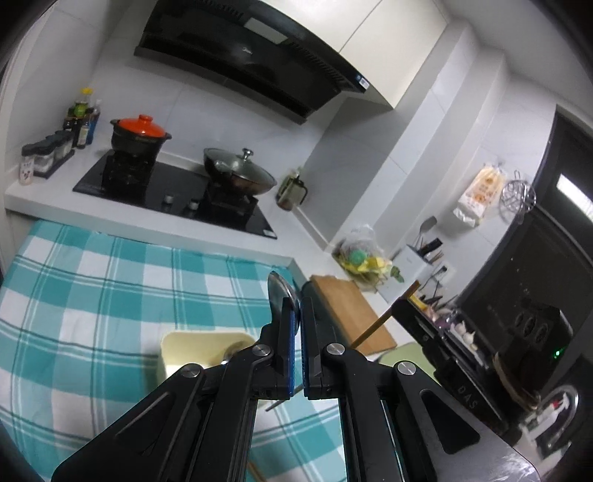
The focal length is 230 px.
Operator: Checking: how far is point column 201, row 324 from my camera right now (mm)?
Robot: Close to 453 millimeters.
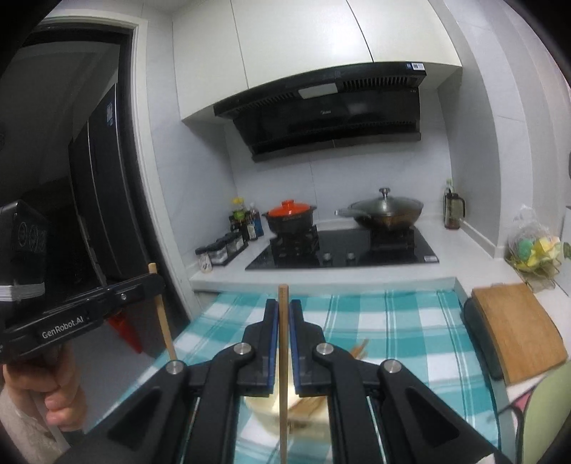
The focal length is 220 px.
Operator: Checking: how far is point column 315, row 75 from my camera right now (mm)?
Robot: Close to 621 millimeters.
